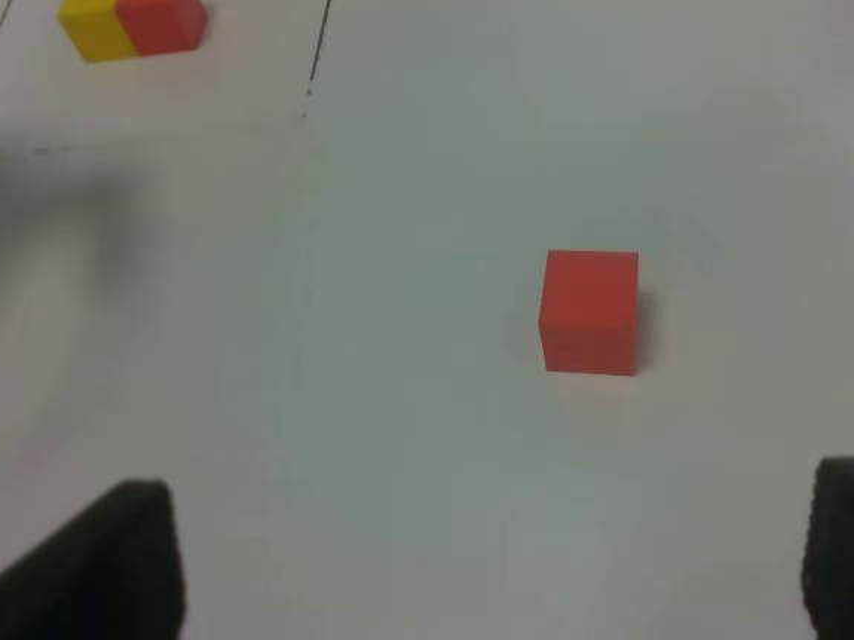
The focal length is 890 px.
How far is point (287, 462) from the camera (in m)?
0.396
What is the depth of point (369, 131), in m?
0.523
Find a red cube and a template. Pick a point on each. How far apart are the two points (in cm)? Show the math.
Red cube: pixel (590, 309), depth ≈ 37.1 cm
Template: pixel (129, 12), depth ≈ 57.9 cm
Offset across the image ≈ 32.2 cm
Depth offset = 57.9 − 37.1 = 20.8 cm
Total distance = √(offset across the image² + depth offset²) = √(32.2² + 20.8²) = 38.3 cm
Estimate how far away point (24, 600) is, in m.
0.087
